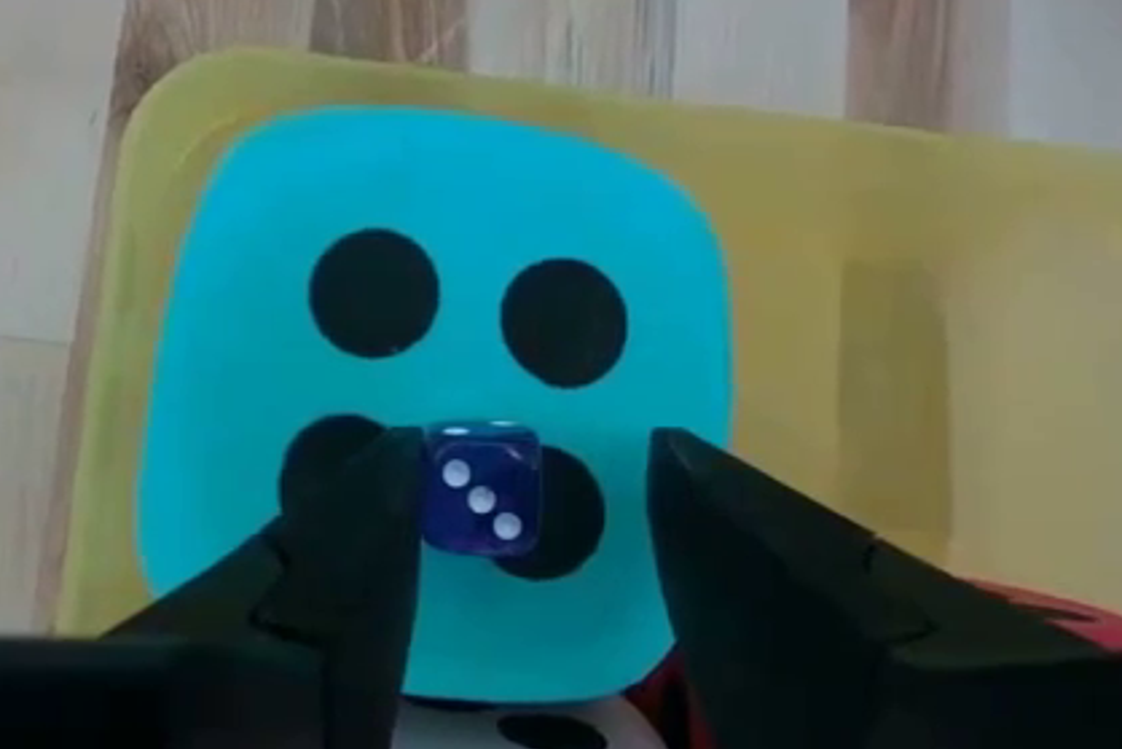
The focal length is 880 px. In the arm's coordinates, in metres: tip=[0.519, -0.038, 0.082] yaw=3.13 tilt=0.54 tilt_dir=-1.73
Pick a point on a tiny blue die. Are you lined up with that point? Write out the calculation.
Tiny blue die: pixel (476, 489)
Where the gripper would land: (542, 459)
Gap right in the picture ≈ -0.008 m
Gap up in the picture ≈ -0.004 m
Picture right, in the arm's axes = (cos(yaw), sin(yaw)) = (cos(3.13), sin(3.13)) = (-1.000, 0.012)
Picture up, in the arm's axes = (-sin(yaw), cos(yaw)) = (-0.012, -1.000)
Move = gap right * picture right + gap up * picture up = -0.008 * (-1.000, 0.012) + (-0.004) * (-0.012, -1.000) = (0.008, 0.004) m
New position = tip + move = (0.519, -0.038) + (0.008, 0.004) = (0.527, -0.034) m
Distance to move = sqrt(0.008^2 + 0.004^2) = 0.009 m
Lined up (within 0.02 m)? 0.009 < 0.02, so yes
